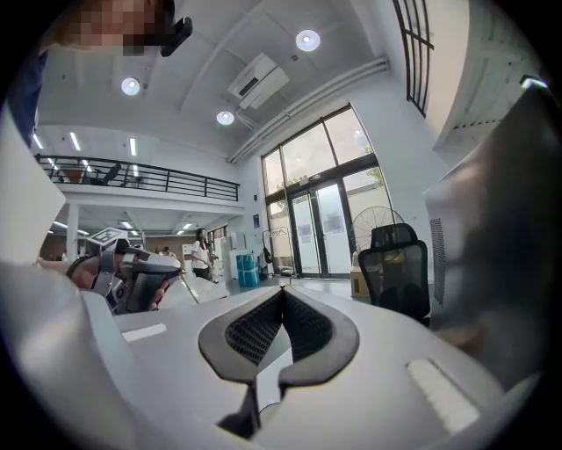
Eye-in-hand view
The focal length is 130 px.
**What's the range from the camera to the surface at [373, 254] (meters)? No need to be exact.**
0.8 meters

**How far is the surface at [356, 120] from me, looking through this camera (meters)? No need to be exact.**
2.6 meters

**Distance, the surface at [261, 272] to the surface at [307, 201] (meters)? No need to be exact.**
2.6 meters

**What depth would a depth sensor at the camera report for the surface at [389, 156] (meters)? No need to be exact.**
2.0 meters

